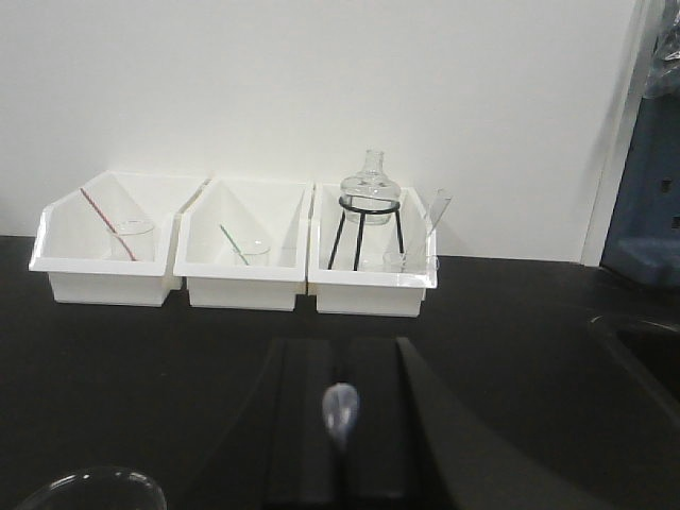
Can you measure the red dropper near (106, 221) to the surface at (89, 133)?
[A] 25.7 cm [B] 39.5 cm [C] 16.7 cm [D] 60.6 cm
[C]
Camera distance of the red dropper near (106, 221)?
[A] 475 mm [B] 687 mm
[B]
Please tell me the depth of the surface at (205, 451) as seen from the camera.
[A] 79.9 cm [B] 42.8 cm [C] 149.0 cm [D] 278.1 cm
[B]
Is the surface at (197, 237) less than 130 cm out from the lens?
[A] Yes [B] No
[A]
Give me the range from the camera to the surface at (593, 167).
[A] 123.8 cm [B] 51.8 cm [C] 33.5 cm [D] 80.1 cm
[D]
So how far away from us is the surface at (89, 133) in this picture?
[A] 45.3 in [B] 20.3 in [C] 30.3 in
[C]
